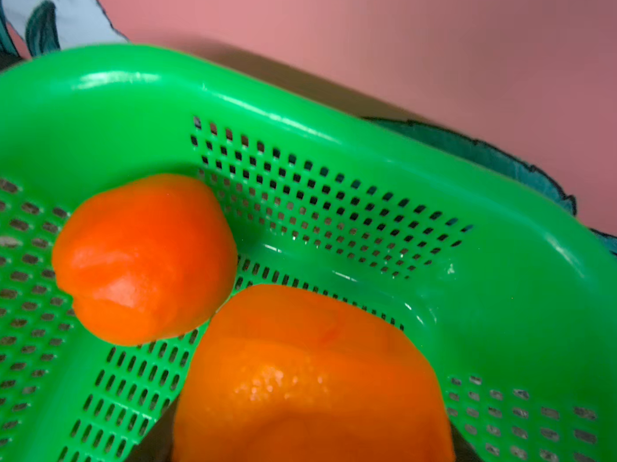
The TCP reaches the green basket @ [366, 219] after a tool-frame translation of 32mm right, 20mm up and 70mm forward.
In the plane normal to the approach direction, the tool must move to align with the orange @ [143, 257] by 62mm left and 22mm up.
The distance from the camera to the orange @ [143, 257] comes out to 116mm.
